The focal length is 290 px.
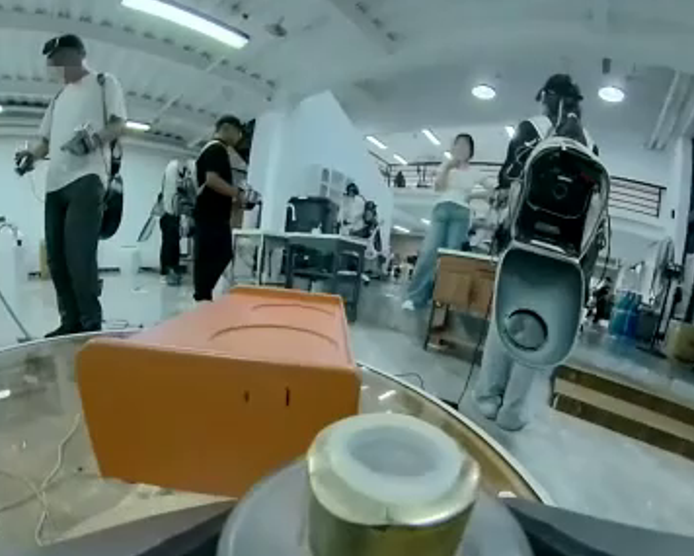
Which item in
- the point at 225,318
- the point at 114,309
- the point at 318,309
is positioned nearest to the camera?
the point at 225,318

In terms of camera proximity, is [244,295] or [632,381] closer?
[244,295]

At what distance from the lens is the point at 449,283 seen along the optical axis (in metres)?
2.108

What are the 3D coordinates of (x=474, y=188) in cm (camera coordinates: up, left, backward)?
(83.6, -111.2, -254.1)

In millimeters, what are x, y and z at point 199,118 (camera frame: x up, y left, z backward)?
(2944, 2592, -4985)

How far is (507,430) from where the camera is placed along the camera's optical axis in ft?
3.579

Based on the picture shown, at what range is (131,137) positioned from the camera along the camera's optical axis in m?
5.062

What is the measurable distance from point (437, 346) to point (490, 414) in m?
1.102

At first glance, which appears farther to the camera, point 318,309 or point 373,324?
point 373,324

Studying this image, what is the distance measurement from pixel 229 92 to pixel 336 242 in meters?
3.432

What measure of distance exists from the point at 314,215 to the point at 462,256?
219.4 cm

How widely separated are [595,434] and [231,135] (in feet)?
10.528

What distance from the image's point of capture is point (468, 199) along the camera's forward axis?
255.8cm

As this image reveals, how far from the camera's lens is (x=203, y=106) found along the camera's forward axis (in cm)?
474.9

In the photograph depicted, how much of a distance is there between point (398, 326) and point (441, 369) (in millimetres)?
1025

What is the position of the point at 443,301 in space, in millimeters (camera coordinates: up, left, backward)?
(-158, -715, -2130)

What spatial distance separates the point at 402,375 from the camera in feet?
5.257

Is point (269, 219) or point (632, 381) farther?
point (269, 219)

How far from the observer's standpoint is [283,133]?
3972mm

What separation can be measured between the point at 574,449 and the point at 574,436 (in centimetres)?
14.5

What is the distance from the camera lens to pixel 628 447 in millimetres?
926

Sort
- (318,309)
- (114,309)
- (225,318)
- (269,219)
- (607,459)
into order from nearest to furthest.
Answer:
(225,318) < (318,309) < (607,459) < (114,309) < (269,219)

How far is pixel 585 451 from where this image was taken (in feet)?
2.989
